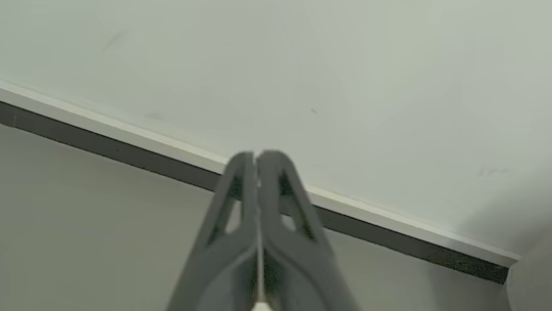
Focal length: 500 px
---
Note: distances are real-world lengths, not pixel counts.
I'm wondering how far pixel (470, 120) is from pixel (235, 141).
approximately 324 mm

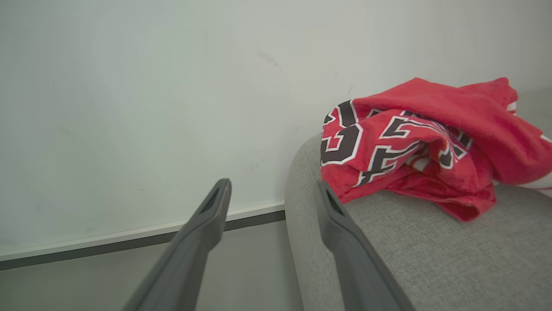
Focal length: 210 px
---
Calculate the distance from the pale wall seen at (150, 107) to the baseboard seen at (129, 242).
approximately 412 mm

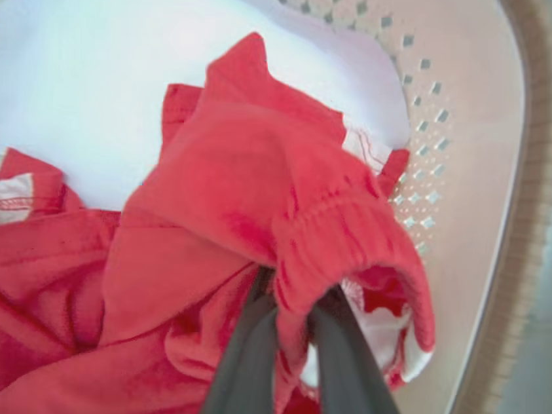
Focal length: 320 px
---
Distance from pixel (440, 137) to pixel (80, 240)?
approximately 166 mm

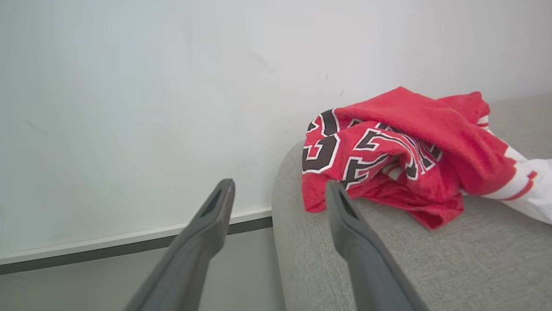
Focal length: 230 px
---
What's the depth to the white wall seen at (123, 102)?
approximately 417 mm

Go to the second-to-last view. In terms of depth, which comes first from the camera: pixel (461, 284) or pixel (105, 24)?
pixel (461, 284)

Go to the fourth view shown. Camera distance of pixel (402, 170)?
approximately 182 mm

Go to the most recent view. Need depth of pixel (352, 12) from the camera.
approximately 403 mm

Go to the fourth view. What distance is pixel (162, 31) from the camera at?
approximately 376 mm

